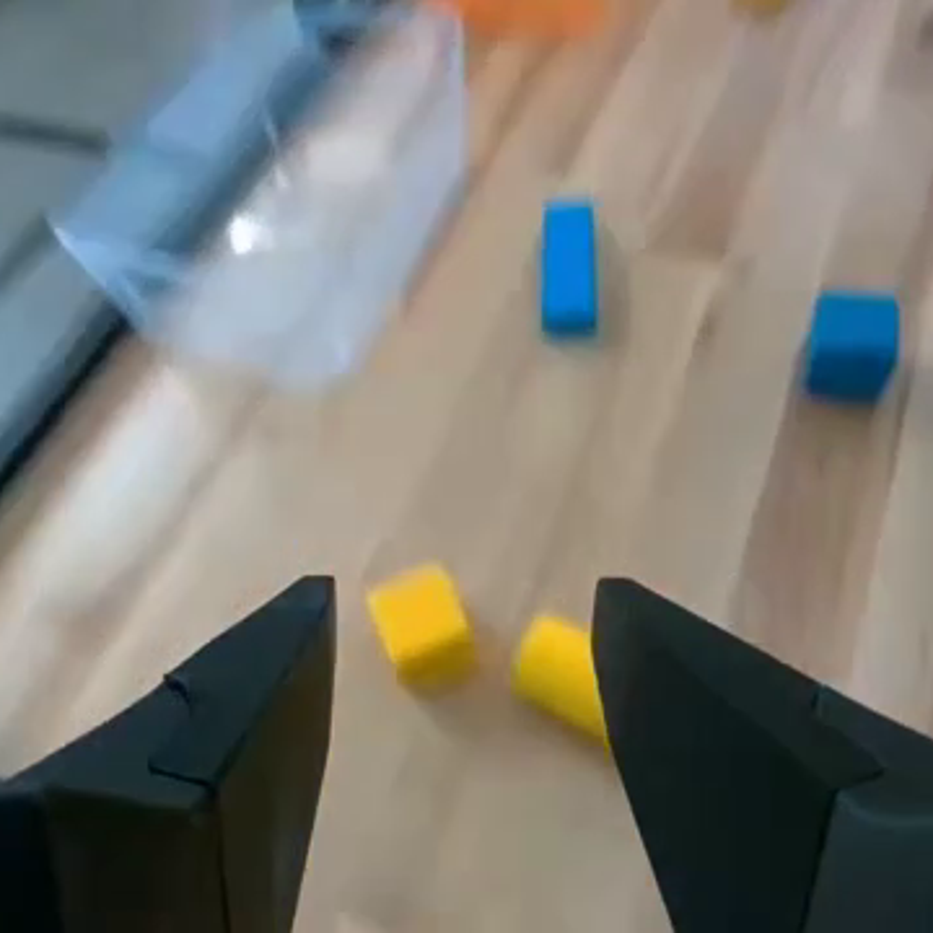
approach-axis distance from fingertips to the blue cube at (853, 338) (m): 0.229
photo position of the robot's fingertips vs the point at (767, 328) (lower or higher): lower
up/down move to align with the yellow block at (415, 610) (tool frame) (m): down: 0.092
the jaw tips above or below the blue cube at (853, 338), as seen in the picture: below
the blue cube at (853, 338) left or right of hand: right
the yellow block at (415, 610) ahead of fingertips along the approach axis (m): 0.167
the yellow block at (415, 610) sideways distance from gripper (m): left: 0.006
